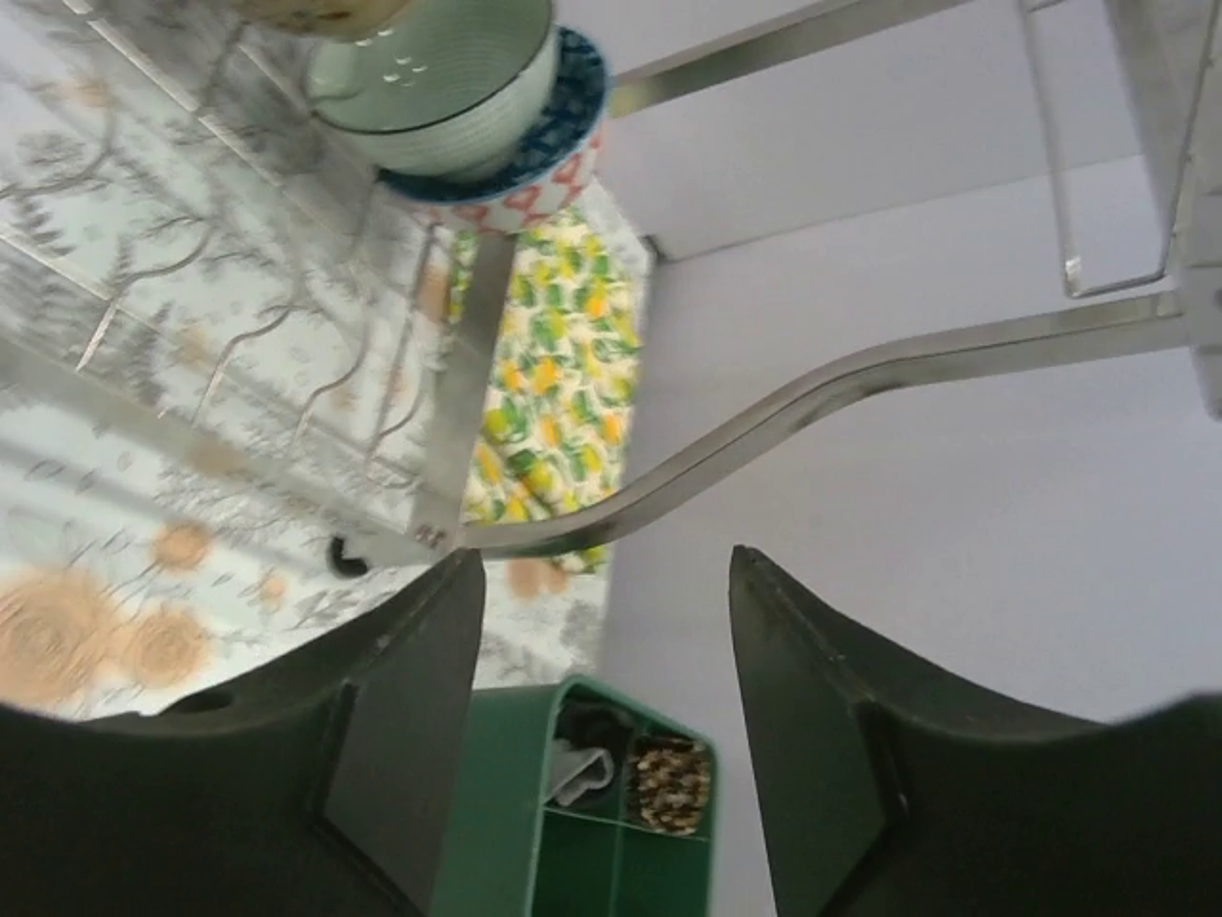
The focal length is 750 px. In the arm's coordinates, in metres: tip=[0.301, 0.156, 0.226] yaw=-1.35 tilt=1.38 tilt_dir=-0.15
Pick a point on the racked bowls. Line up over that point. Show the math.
Racked bowls: at (468, 86)
Going straight down, the gripper lands at: (40, 610)
Error right in the image ≈ 0.061 m
Error up in the image ≈ 0.212 m
Image right, in the arm's axes = (cos(yaw), sin(yaw)) = (cos(-1.35), sin(-1.35)) = (0.219, -0.976)
Image up, in the arm's axes = (-sin(yaw), cos(yaw)) = (0.976, 0.219)
Move = error right · image right + error up · image up = 0.061 · (0.219, -0.976) + 0.212 · (0.976, 0.219) = (0.220, -0.013) m
Goal = tip + move = (0.301, 0.156) + (0.220, -0.013) = (0.521, 0.143) m
Length of the move = √(0.220² + (-0.013)²) = 0.220 m
Lined up before moving (within 0.02 m)? 0.220 ≥ 0.02, so no
